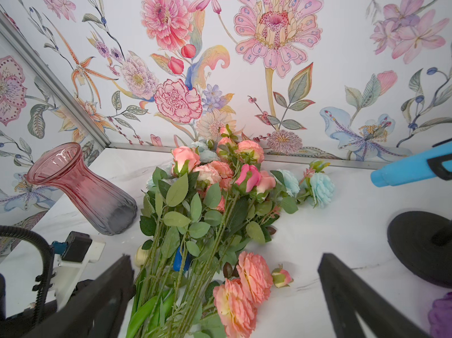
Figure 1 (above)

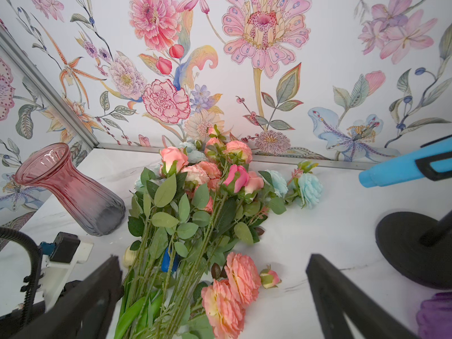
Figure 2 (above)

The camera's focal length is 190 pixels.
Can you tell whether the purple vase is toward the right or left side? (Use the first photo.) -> left
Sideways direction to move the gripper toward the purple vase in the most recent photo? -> left
